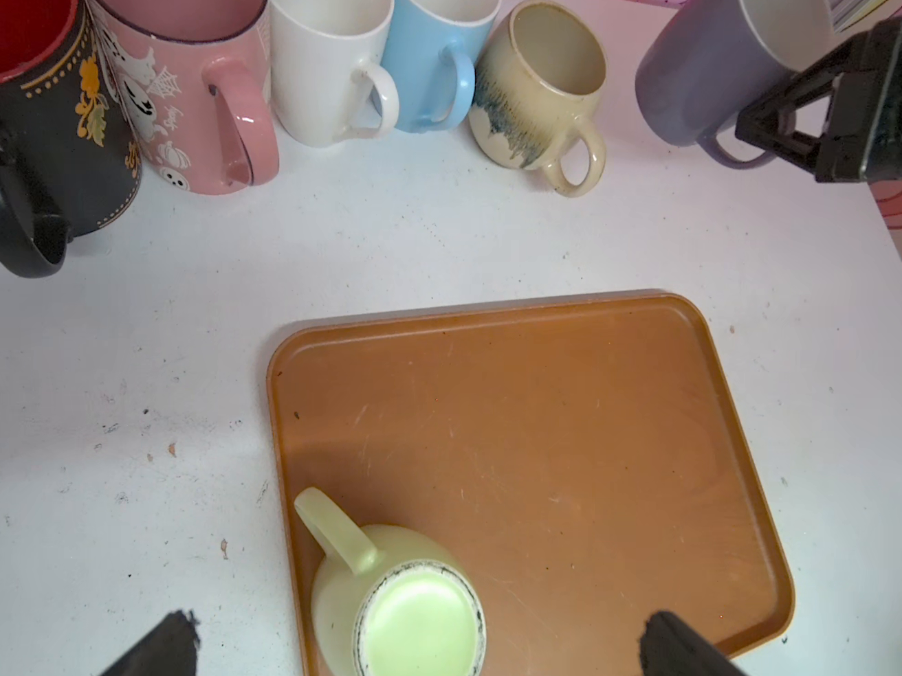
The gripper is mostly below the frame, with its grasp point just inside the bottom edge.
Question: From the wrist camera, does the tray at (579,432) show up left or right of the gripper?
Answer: Right.

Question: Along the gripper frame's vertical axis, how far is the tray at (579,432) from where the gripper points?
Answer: Down by 106 mm.

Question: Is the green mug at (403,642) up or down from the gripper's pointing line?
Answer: Down.

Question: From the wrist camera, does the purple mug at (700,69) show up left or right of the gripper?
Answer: Right.

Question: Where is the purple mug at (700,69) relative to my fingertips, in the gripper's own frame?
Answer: Right by 187 mm, up by 123 mm and forward by 298 mm.

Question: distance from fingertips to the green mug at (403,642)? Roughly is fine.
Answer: Roughly 107 mm.

